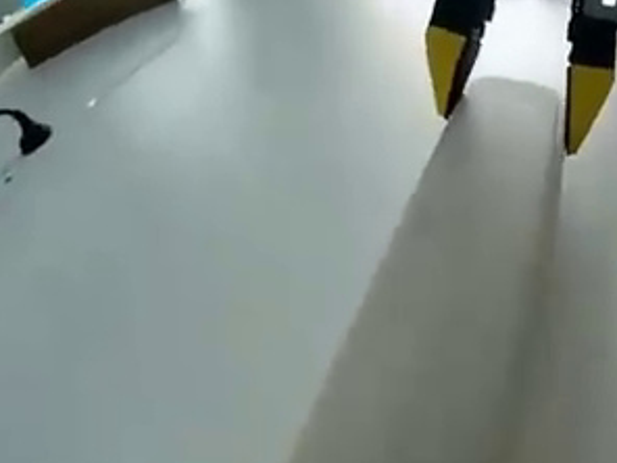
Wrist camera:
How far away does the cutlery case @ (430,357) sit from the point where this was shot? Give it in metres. 0.106 m
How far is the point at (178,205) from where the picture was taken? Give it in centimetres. 24.3 cm
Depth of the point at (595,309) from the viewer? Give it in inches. 5.8 in
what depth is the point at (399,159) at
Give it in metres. 0.230 m
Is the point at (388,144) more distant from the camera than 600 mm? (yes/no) no
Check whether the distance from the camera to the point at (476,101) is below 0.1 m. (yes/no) no
